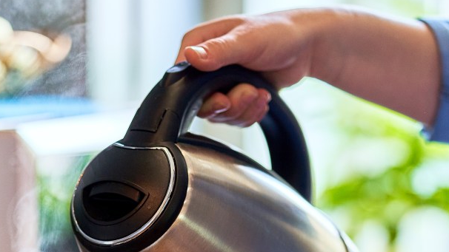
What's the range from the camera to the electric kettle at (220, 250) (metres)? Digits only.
1.047
